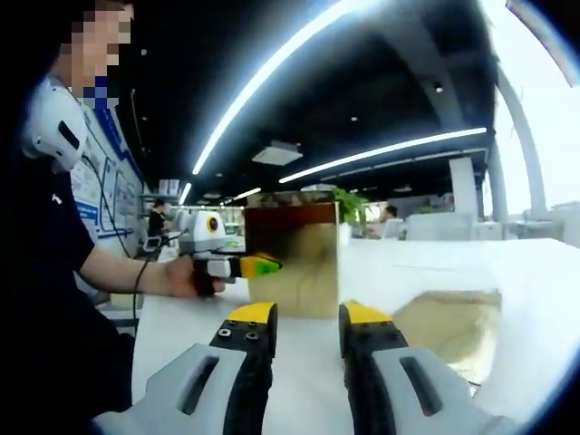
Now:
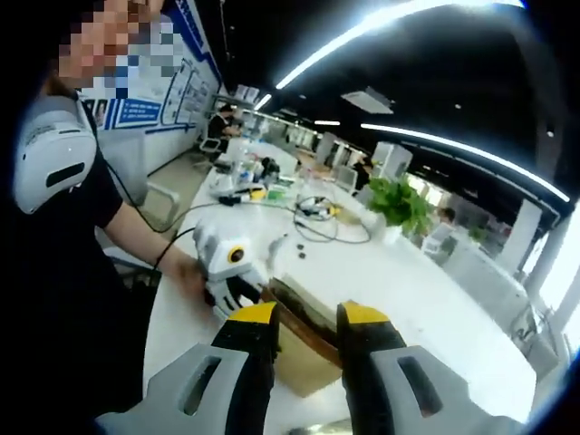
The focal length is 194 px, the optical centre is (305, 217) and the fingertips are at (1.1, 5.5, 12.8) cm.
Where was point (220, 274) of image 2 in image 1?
[204, 243]
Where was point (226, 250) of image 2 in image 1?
[204, 218]
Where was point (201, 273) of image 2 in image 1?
[187, 253]
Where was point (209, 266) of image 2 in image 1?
[194, 234]
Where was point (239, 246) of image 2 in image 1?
[213, 216]
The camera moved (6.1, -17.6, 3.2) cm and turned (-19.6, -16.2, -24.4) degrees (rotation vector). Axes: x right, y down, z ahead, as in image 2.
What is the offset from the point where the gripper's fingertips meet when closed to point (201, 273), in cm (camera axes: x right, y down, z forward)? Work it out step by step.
Match in image 1: (187, 253)
Lens distortion: too large to triangulate
Depth by eye ~ 25.1 cm
Right of the camera ~ -15.6 cm
Down from the camera ~ 8.4 cm
From the fingertips = (right, down, depth) - fingertips = (-15.6, 8.4, 25.1) - (1.1, 5.5, 12.8) = (-16.7, 2.9, 12.3) cm
Between the fingers? no
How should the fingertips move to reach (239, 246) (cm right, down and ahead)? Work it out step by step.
Match in image 1: (213, 216)
Lens distortion: small
Without the rotation = (213, 216) rotated by (19.6, 16.2, 24.4) degrees = (290, 124)
Parallax in y = 124 - 246 = -122 px
Pixels from centre = 124 - 217 = -93 px
Depth = (focal length * move down - pixels from centre * move ahead) / parallax = (194 * (-17.6) - (-93) * 3.2) / (-122) = (-3414.4 - (-297.6)) / (-122) = -3116.8 / (-122) = 25.5 cm
Right of the camera ~ -9.1 cm
Down from the camera ~ 4.0 cm
From the fingertips = (right, down, depth) - fingertips = (-9.1, 4.0, 25.5) - (1.1, 5.5, 12.8) = (-10.2, -1.5, 12.7) cm
Between the fingers? no
